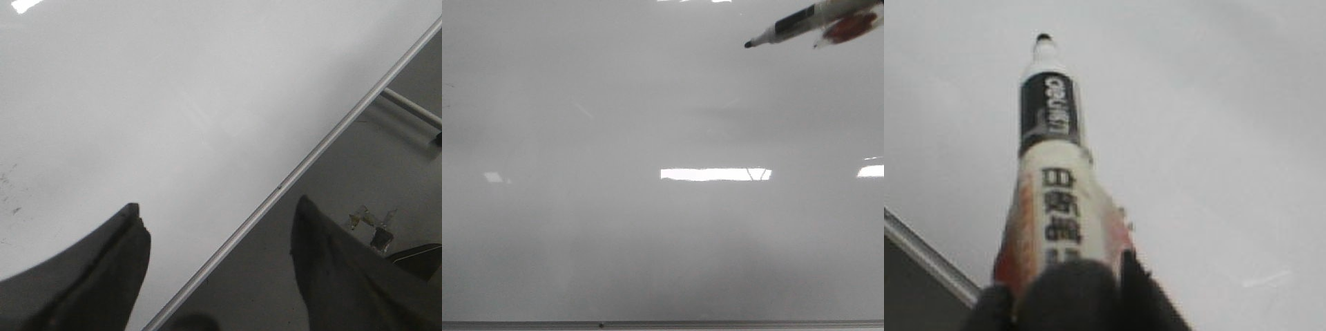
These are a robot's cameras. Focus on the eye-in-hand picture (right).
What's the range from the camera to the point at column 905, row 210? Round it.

Somewhere near 46 centimetres.

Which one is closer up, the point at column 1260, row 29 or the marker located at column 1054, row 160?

It looks like the marker located at column 1054, row 160 is nearer.

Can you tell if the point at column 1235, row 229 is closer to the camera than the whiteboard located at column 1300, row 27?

No.

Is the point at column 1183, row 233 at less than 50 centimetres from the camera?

Yes.

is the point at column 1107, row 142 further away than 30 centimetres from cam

Yes.

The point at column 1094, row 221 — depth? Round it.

I'd say 13 centimetres.

